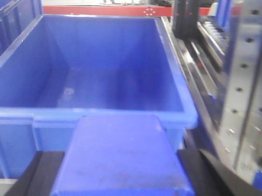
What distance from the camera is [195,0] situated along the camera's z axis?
3.557ft

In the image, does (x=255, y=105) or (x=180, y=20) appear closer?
(x=255, y=105)

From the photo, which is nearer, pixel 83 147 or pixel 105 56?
pixel 83 147

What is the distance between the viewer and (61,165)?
0.273 feet

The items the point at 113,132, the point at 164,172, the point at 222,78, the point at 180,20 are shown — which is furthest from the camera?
the point at 180,20

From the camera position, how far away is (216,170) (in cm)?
10.0

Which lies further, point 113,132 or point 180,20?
point 180,20

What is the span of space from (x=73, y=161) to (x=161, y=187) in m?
0.029

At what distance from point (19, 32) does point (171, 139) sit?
76.4cm

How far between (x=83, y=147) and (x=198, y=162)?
0.167 ft

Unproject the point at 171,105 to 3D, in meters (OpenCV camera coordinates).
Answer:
(0.075, 0.014, 0.488)

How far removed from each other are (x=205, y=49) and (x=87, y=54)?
18.91 inches

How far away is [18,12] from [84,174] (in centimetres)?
99.4

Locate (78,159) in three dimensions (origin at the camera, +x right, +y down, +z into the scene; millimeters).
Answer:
(-17, 20, 85)

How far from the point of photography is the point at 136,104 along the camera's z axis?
2.240 feet

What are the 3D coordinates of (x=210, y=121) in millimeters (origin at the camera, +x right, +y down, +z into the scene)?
(180, 53, 602)

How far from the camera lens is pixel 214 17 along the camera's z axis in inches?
50.02

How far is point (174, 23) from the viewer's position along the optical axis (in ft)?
3.680

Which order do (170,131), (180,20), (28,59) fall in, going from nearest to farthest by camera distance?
(170,131), (28,59), (180,20)

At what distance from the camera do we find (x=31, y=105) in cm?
64.8

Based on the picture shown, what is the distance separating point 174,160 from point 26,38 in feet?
2.041

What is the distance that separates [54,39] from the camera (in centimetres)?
78.1

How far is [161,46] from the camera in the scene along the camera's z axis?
2.021ft
